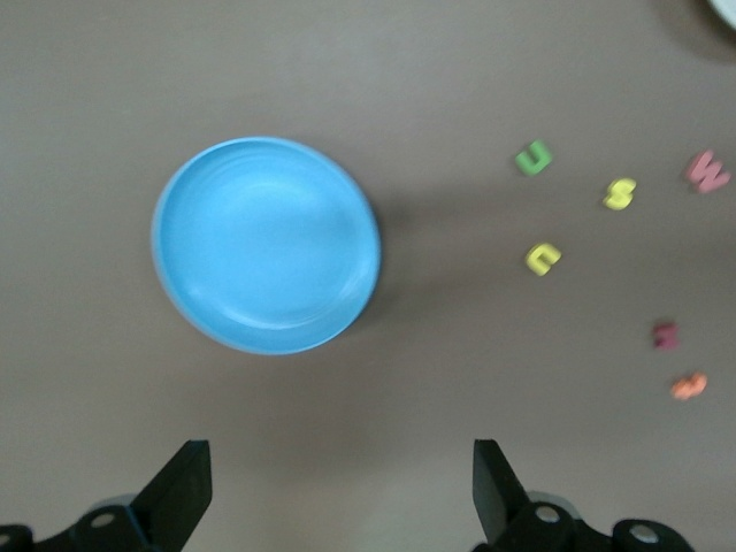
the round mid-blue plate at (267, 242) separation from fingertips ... 28 cm
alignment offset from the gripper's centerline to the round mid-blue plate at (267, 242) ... 9 cm to the left and 8 cm up
